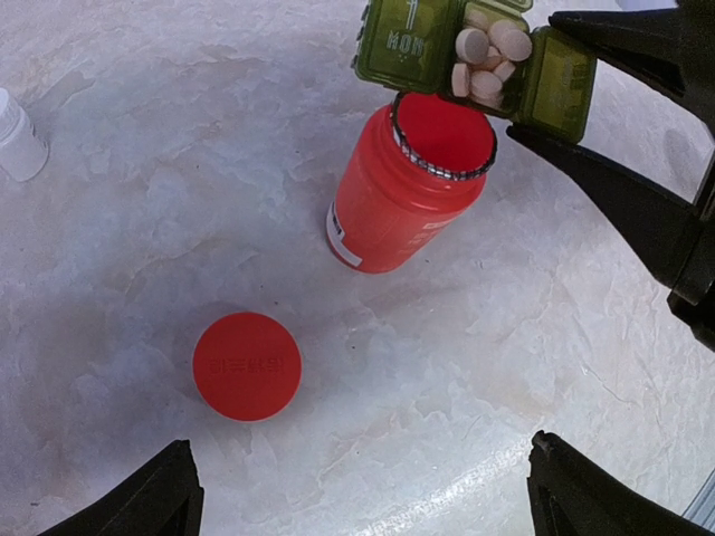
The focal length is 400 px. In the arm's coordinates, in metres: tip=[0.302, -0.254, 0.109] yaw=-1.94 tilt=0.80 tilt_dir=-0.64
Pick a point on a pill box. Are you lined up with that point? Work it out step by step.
Pill box: at (408, 36)
Where the gripper would land, going straight down: (310, 428)
Gap right in the picture ~ 0.010 m
Gap up in the picture ~ 0.124 m
Picture right, in the arm's axes = (cos(yaw), sin(yaw)) = (cos(-1.94), sin(-1.94)) = (-0.361, -0.933)
Picture up, in the arm's axes = (-sin(yaw), cos(yaw)) = (0.933, -0.361)
Move = gap right * picture right + gap up * picture up = 0.010 * (-0.361, -0.933) + 0.124 * (0.933, -0.361) = (0.112, -0.054) m
Goal = tip + move = (0.302, -0.254) + (0.112, -0.054) = (0.414, -0.308) m
Distance to move = sqrt(0.112**2 + (-0.054)**2) = 0.124 m
Lined up (within 0.02 m)? 0.124 >= 0.02, so no
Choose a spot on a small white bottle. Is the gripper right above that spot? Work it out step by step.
Small white bottle: at (24, 151)
Where the gripper would land, going straight down: (310, 428)
Gap right in the picture ~ -0.178 m
Gap up in the picture ~ 0.137 m
Picture right, in the arm's axes = (cos(yaw), sin(yaw)) = (cos(-1.94), sin(-1.94)) = (-0.361, -0.933)
Picture up, in the arm's axes = (-sin(yaw), cos(yaw)) = (0.933, -0.361)
Move = gap right * picture right + gap up * picture up = -0.178 * (-0.361, -0.933) + 0.137 * (0.933, -0.361) = (0.192, 0.117) m
Goal = tip + move = (0.302, -0.254) + (0.192, 0.117) = (0.494, -0.137) m
Distance to move = sqrt(0.192**2 + 0.117**2) = 0.225 m
Lined up (within 0.02 m)? 0.225 >= 0.02, so no
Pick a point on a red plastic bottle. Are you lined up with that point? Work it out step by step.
Red plastic bottle: at (426, 151)
Where the gripper would land, going straight down: (310, 428)
Gap right in the picture ~ 0.025 m
Gap up in the picture ~ 0.097 m
Picture right, in the arm's axes = (cos(yaw), sin(yaw)) = (cos(-1.94), sin(-1.94)) = (-0.361, -0.933)
Picture up, in the arm's axes = (-sin(yaw), cos(yaw)) = (0.933, -0.361)
Move = gap right * picture right + gap up * picture up = 0.025 * (-0.361, -0.933) + 0.097 * (0.933, -0.361) = (0.081, -0.058) m
Goal = tip + move = (0.302, -0.254) + (0.081, -0.058) = (0.383, -0.312) m
Distance to move = sqrt(0.081**2 + (-0.058)**2) = 0.100 m
Lined up (within 0.02 m)? 0.100 >= 0.02, so no
